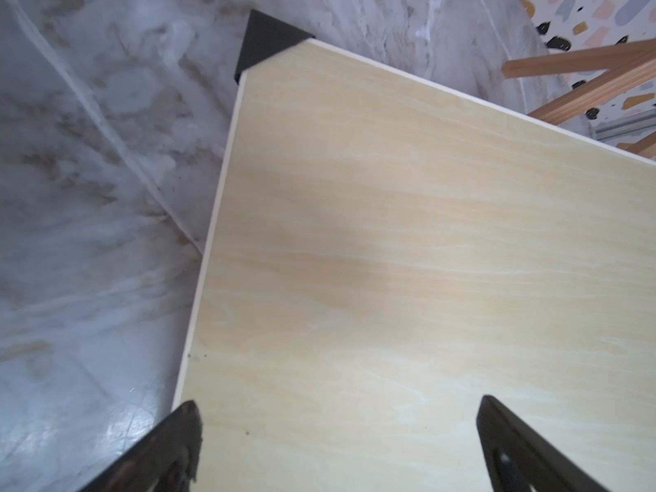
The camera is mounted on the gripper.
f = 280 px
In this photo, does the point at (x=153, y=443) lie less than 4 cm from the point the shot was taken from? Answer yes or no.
no
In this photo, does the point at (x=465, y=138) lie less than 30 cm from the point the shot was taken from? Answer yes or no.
yes
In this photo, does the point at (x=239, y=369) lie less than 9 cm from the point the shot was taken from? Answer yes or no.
no
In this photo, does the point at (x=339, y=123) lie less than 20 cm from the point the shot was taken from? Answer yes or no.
yes
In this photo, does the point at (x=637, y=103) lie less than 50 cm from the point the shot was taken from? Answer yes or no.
no
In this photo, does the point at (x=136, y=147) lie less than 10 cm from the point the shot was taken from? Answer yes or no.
no
